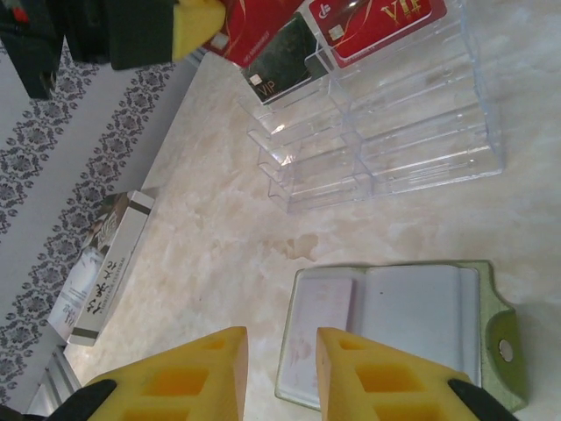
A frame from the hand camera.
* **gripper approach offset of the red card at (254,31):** 15.7 cm
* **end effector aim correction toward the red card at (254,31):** left by 1.5 cm / up by 8.1 cm
